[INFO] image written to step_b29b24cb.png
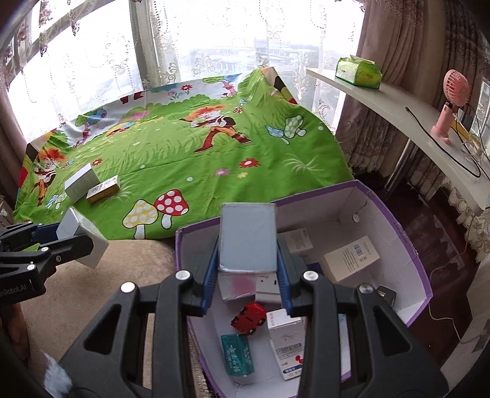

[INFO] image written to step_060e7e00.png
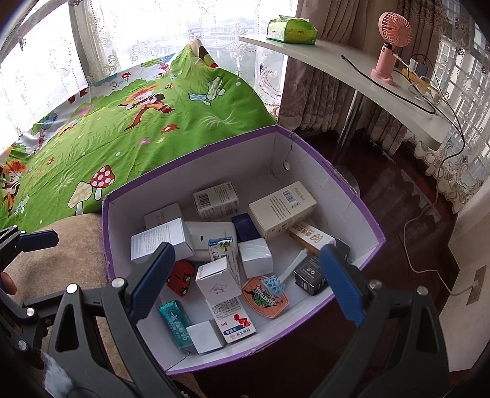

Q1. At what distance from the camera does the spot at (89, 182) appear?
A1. The spot at (89, 182) has a depth from the camera of 24.2 cm.

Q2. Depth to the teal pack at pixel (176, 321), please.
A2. The camera depth at the teal pack at pixel (176, 321) is 19.6 cm.

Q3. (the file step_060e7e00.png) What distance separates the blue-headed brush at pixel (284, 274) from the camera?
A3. From where the picture was taken, the blue-headed brush at pixel (284, 274) is about 25.7 cm away.

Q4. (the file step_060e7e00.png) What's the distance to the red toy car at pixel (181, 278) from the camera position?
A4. The distance between the lens and the red toy car at pixel (181, 278) is 22.9 cm.

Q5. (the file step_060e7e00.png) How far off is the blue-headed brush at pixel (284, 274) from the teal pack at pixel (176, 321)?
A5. The real-world distance between the teal pack at pixel (176, 321) and the blue-headed brush at pixel (284, 274) is approximately 17.0 cm.

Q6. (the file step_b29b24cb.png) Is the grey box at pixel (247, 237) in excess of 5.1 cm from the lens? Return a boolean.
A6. True

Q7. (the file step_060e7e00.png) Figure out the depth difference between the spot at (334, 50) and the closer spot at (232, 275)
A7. Depth-wise, the spot at (334, 50) exceeds the spot at (232, 275) by 24.7 cm.

